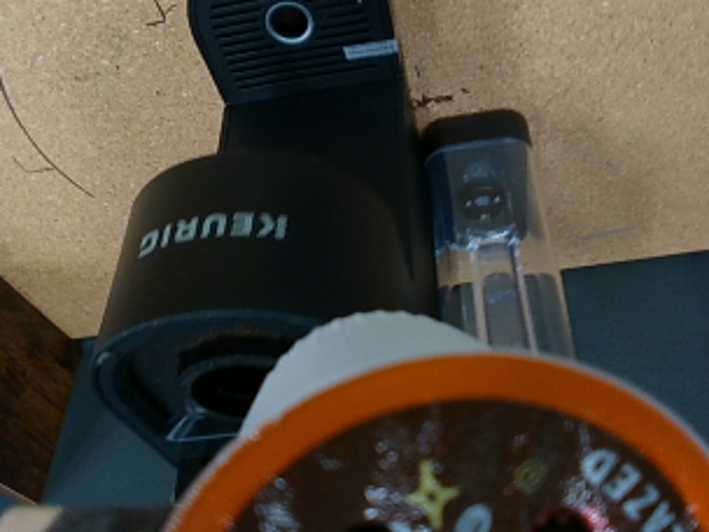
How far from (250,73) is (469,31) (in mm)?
143

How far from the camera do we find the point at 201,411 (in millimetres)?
291

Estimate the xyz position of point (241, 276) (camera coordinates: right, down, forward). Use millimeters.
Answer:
(-38, 4, 239)

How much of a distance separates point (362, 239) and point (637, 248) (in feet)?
1.446

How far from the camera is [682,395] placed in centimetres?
57.4

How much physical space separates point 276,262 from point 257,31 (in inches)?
9.12

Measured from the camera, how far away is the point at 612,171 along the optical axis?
0.559 meters

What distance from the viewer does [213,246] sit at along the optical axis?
0.816ft

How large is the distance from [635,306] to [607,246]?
0.191 ft

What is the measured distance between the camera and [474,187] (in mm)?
481

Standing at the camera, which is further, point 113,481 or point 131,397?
point 113,481

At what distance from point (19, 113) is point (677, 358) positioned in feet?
1.791

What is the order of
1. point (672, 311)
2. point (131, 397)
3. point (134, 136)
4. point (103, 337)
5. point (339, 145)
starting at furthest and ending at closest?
point (672, 311)
point (134, 136)
point (339, 145)
point (131, 397)
point (103, 337)

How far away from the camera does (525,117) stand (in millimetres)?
516

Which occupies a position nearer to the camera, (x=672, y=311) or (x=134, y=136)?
(x=134, y=136)

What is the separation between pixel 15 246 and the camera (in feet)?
2.110

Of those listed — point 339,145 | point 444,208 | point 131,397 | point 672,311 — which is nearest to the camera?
point 131,397

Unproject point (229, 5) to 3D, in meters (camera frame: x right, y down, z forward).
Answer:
(-0.072, -0.150, 0.414)

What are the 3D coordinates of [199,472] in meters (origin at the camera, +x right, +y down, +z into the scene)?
(-0.069, 0.092, 0.320)

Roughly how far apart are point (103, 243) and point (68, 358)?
181 millimetres

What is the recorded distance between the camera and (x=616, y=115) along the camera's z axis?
0.514 metres

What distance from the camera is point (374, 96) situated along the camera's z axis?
0.445m

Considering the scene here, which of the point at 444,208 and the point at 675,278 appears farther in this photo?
the point at 675,278
